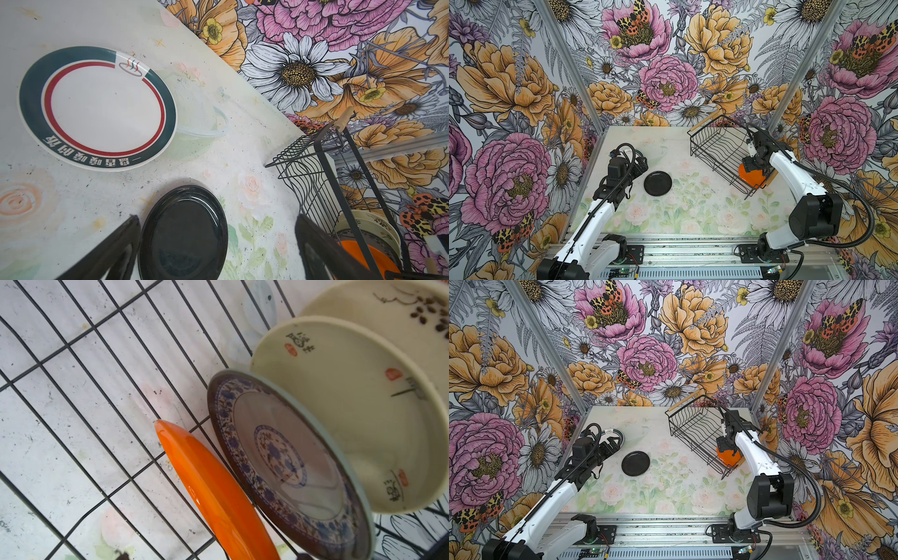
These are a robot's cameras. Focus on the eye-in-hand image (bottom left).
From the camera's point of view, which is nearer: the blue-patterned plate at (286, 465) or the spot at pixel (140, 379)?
The blue-patterned plate at (286, 465)
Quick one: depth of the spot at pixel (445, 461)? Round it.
0.11 m
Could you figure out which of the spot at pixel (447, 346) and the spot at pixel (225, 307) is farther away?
The spot at pixel (225, 307)
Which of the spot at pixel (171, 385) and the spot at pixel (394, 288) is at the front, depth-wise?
The spot at pixel (394, 288)
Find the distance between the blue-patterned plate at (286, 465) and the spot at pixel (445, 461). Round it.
0.08 m
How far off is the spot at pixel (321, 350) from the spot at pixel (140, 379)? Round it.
0.16 m
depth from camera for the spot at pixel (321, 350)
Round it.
0.14 m
